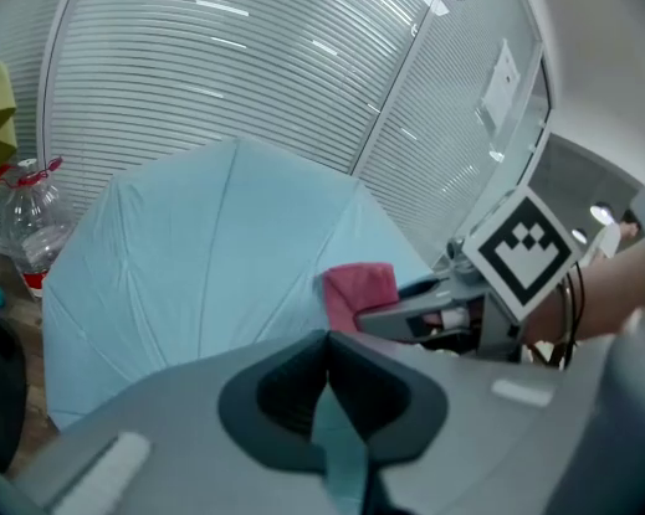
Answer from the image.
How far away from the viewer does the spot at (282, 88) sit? 40.1 cm
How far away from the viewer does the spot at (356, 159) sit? 63.5 cm
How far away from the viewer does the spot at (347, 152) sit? 61.0 cm
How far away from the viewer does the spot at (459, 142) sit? 73.6 cm
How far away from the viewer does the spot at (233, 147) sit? 26.6 cm
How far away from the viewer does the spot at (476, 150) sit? 82.0 cm
